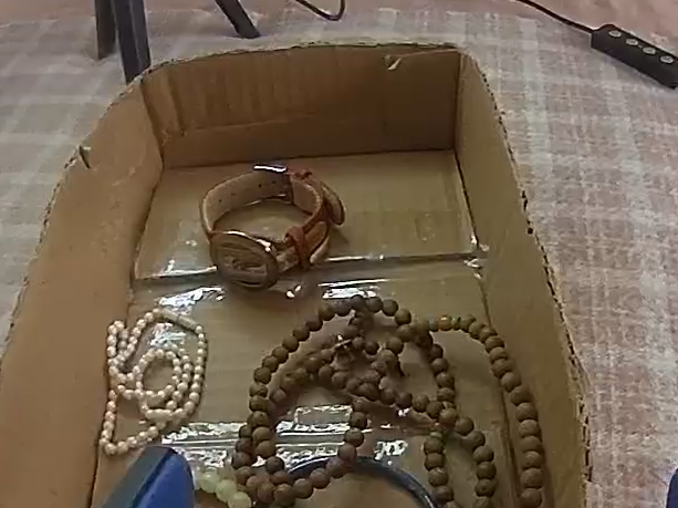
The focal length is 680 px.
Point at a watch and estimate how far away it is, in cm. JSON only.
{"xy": [249, 260], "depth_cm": 27.5}
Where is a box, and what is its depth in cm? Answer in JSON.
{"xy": [403, 125], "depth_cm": 33.5}
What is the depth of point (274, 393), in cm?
24.7
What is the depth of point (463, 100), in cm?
31.3
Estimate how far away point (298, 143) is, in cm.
33.8
